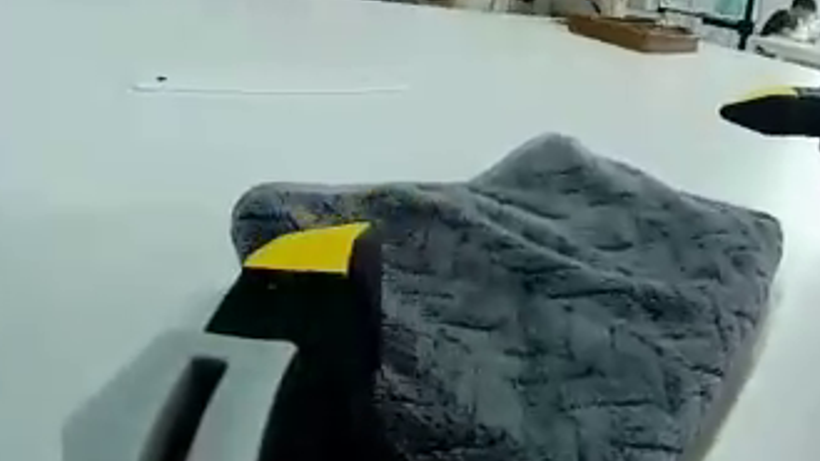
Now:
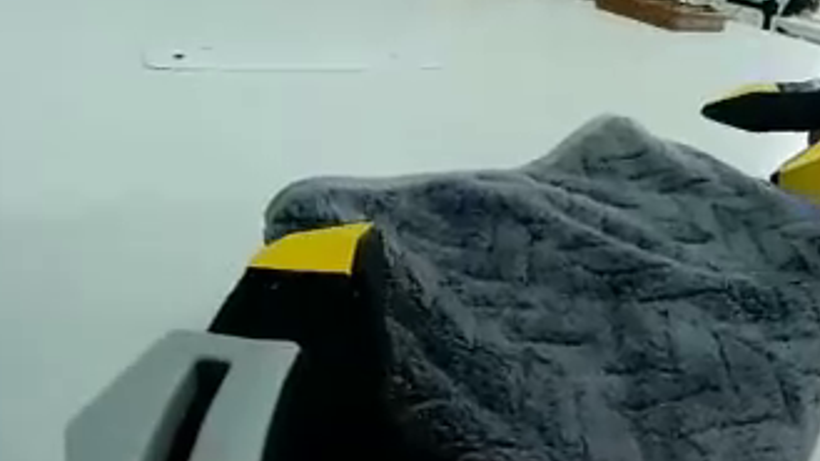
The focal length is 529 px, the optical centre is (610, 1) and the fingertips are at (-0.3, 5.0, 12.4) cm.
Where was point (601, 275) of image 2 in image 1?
[516, 273]
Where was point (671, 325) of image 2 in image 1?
[572, 318]
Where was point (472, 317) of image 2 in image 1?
[397, 301]
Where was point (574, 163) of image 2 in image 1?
[510, 177]
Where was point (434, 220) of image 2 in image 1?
[374, 221]
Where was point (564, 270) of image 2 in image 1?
[484, 267]
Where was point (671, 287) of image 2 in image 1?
[575, 287]
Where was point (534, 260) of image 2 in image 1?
[459, 258]
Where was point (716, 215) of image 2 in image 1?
[638, 226]
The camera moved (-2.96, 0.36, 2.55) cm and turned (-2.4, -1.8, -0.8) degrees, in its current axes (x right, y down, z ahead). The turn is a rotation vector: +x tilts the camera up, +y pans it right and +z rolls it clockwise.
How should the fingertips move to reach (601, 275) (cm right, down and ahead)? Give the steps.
In image 1: (516, 273)
Lens distortion: too large to triangulate
Estimated depth ≈ 16.7 cm
Right of the camera ≈ -0.3 cm
Down from the camera ≈ 9.6 cm
Offset = (right, down, depth) - fingertips = (-0.3, 9.6, 16.7) - (-0.3, 5.0, 12.4) = (0.0, 4.6, 4.3) cm
Between the fingers? no
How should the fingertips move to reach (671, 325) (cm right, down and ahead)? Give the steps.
In image 1: (572, 318)
Lens distortion: too large to triangulate
Estimated depth ≈ 14.6 cm
Right of the camera ≈ 2.0 cm
Down from the camera ≈ 10.4 cm
Offset = (right, down, depth) - fingertips = (2.0, 10.4, 14.6) - (-0.3, 5.0, 12.4) = (2.3, 5.4, 2.2) cm
Between the fingers? no
